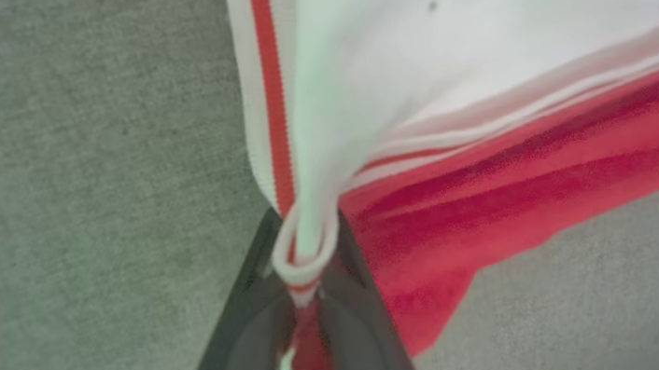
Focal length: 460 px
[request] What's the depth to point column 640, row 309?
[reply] 18 centimetres.
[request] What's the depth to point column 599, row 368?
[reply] 18 centimetres.
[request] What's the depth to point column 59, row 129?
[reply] 10 centimetres.
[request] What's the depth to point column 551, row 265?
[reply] 15 centimetres.
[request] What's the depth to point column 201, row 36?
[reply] 10 centimetres.
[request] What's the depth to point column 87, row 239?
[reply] 11 centimetres.
